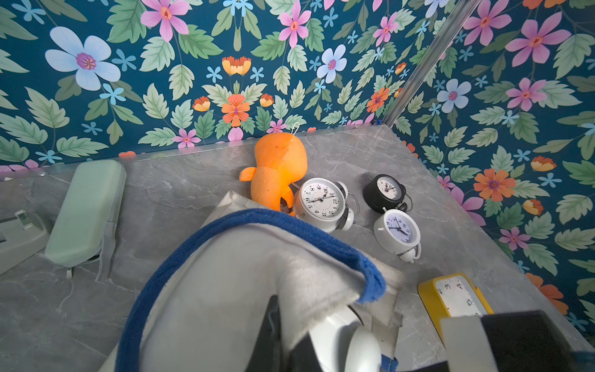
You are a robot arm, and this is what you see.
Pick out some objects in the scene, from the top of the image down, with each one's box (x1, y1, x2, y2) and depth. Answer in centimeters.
- orange plush toy: [240, 133, 307, 211], 43.2 cm
- light green case: [45, 160, 126, 280], 31.7 cm
- black alarm clock: [363, 174, 408, 213], 47.8 cm
- white alarm clock: [293, 178, 354, 233], 43.1 cm
- white alarm clock: [374, 209, 421, 263], 43.5 cm

